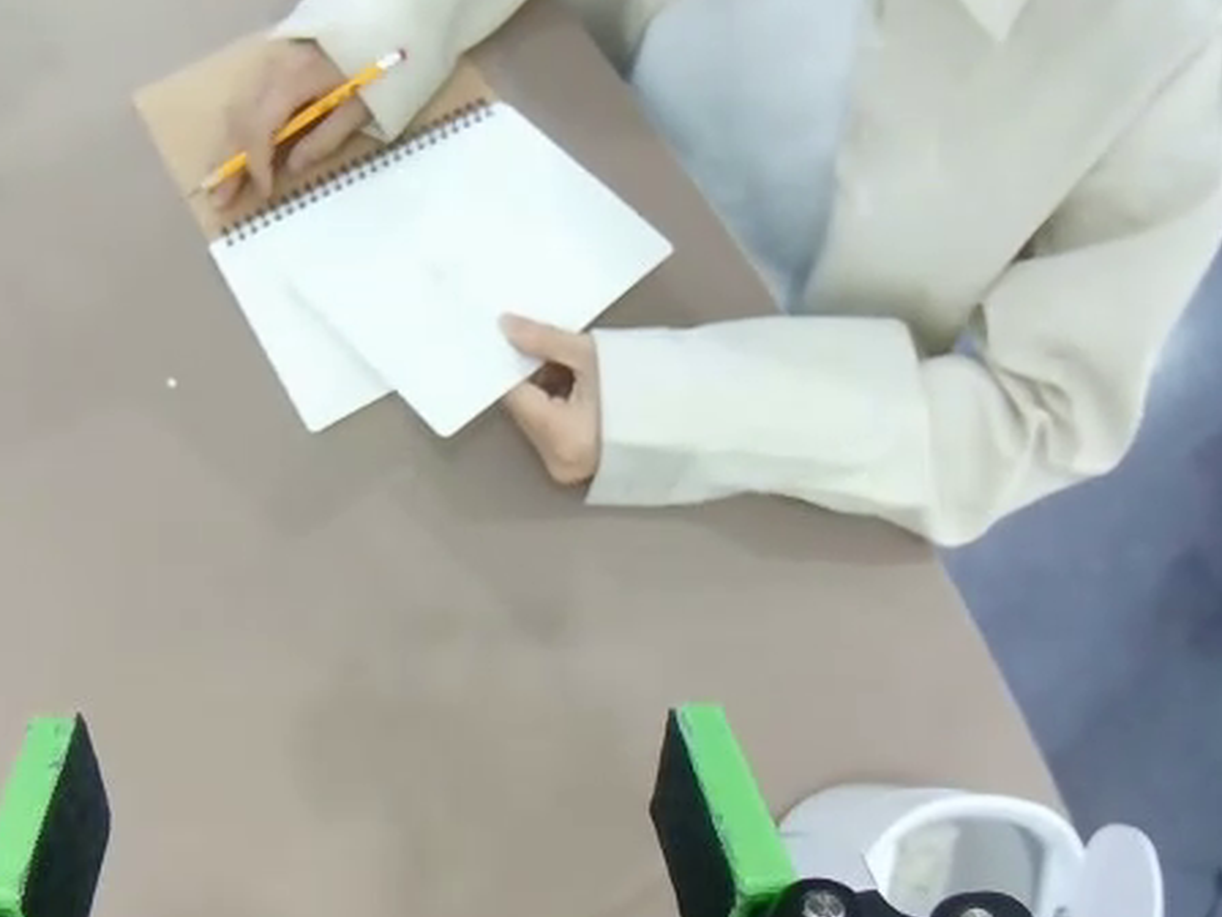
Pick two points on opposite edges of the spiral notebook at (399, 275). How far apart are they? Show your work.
True size ~ 22.6 cm
Opposite edges: (265, 348), (586, 175)
Size in the image = sqrt((586 - 265)**2 + (348 - 175)**2) = 365 px
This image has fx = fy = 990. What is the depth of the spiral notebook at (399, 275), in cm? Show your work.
Distance = focal length * true size / size in the image = 990 * 22.6 / 365 = 61.3 cm
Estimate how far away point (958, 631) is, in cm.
53.6
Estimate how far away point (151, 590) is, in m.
0.539
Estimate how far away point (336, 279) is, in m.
0.579
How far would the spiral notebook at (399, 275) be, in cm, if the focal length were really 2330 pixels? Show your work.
Distance = focal length * true size / size in the image = 2330 * 22.6 / 365 = 144.3 cm
